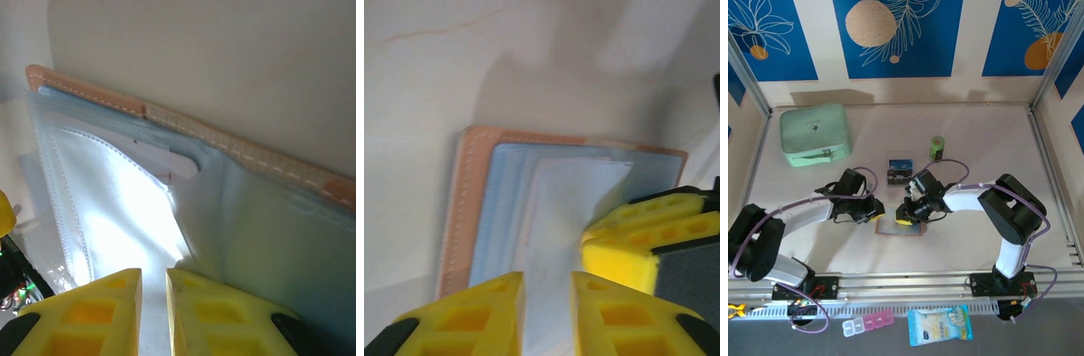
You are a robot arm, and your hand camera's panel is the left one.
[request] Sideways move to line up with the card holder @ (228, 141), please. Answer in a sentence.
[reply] My estimate is 0.6 inches to the right.
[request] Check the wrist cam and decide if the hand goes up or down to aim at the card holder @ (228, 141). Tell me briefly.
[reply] Up, toward the card holder @ (228, 141).
